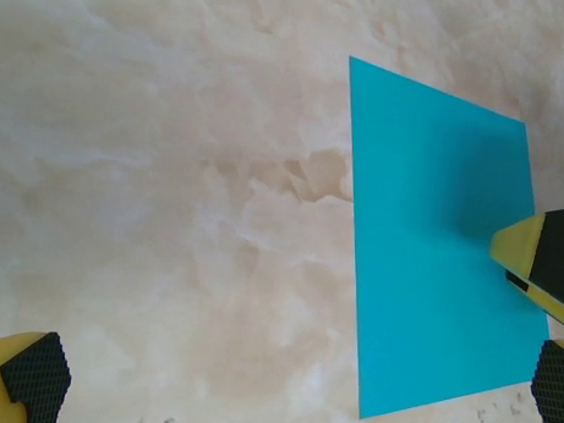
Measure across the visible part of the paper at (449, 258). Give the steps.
True span ≈ 18.8 cm
Edge pixels: (445, 94), (454, 396)
Span in the image = sqrt((454 - 445)^2 + (396 - 94)^2) = 302 px
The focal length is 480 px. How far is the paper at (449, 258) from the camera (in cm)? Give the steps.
Distance from the camera = focal length * true span / span in the image = 480 * 18.8 / 302 = 29.9 cm
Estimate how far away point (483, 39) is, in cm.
36.6
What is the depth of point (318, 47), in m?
0.258
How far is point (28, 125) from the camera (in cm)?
16.6
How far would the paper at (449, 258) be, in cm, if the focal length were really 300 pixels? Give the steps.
Distance from the camera = focal length * true span / span in the image = 300 * 18.8 / 302 = 18.7 cm
